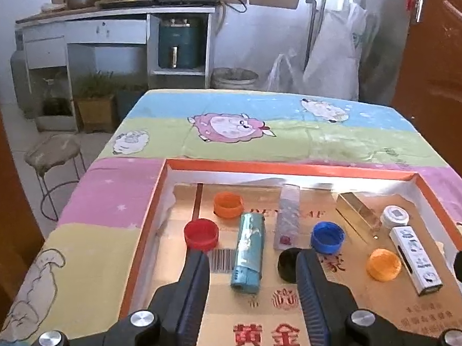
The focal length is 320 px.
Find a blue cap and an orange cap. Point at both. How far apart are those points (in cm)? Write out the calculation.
Blue cap: at (328, 236), depth ≈ 28.4 cm
Orange cap: at (381, 263), depth ≈ 25.5 cm
Offset in the image plane ≈ 4.9 cm
Depth offset = 28.4 − 25.5 = 2.9 cm
Distance = √(offset in the image plane² + depth offset²) = √(4.9² + 2.9²) = 5.7 cm
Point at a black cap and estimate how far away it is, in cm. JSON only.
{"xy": [288, 257], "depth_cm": 25.0}
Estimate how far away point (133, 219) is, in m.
0.29
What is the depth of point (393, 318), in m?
0.22
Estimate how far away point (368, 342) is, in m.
0.07
